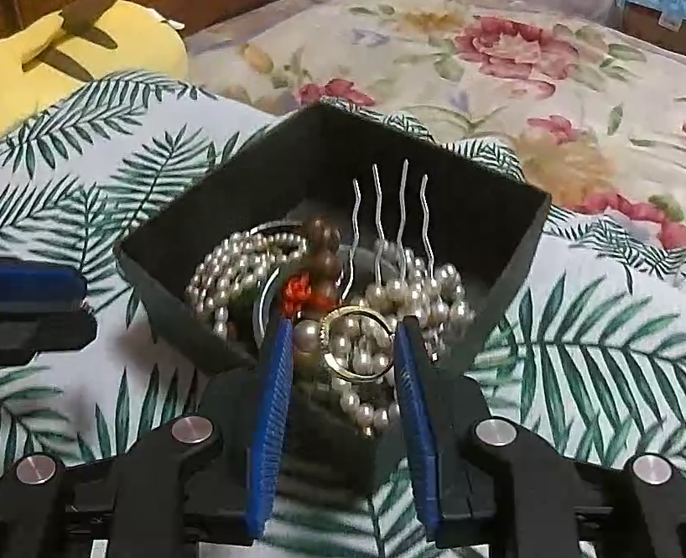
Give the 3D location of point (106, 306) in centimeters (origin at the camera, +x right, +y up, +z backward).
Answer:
(-11.9, -1.7, -24.1)

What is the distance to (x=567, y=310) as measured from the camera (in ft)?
0.744

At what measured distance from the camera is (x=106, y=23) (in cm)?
60.7

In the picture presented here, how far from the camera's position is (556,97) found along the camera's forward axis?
857mm

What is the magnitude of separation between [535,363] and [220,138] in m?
0.234

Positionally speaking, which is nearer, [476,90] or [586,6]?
[476,90]

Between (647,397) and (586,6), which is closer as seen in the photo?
(647,397)

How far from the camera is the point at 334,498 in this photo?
18.2cm

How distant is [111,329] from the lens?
0.765 ft

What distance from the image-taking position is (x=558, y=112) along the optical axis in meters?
0.826

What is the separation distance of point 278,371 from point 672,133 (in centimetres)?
96.3

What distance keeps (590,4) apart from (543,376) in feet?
6.375

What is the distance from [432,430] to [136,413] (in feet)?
0.529

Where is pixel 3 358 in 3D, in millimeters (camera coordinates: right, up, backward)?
(-99, -27, -127)

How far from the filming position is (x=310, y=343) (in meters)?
0.186

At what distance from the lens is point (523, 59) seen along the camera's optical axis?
95.6 centimetres

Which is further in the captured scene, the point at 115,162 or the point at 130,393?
the point at 115,162
